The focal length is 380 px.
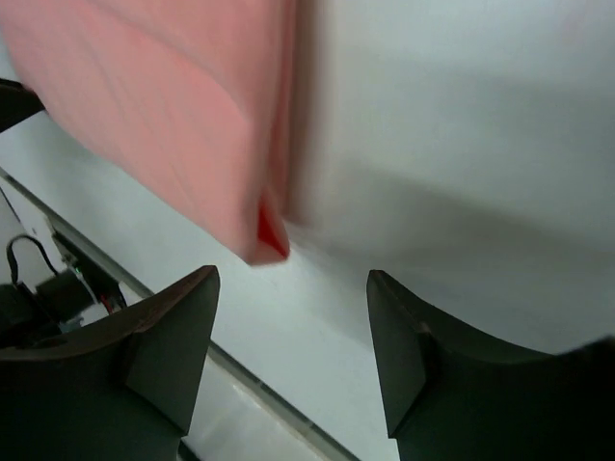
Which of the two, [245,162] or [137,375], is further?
[245,162]

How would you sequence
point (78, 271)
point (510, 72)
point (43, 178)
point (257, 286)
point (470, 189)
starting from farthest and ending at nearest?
point (78, 271) > point (43, 178) > point (257, 286) > point (470, 189) > point (510, 72)

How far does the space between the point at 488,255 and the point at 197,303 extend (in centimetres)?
9.5

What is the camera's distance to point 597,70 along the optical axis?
8.2 cm

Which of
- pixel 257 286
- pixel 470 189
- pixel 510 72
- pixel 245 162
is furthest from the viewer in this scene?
pixel 257 286

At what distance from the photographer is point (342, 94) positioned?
12.7 centimetres

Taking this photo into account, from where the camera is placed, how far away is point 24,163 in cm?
49.1

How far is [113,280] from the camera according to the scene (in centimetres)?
47.0

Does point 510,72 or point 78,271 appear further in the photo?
point 78,271

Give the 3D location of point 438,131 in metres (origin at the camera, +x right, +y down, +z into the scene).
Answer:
(0.039, -0.029, 0.112)

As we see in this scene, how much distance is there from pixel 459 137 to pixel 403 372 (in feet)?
0.221

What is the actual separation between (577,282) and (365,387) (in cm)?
13.6

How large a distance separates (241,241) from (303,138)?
49 millimetres

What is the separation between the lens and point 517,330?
128 millimetres

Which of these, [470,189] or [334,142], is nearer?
[470,189]

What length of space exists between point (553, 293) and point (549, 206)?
29 millimetres

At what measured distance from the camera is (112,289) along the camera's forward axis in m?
0.492

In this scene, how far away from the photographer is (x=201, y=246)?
262 mm

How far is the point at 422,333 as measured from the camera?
0.275ft

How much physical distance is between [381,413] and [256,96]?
184mm

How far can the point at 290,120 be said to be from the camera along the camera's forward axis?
14.8cm

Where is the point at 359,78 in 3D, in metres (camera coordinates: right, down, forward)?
(0.016, -0.048, 0.120)

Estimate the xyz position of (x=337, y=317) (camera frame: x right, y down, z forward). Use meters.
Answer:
(0.016, 0.045, 0.196)
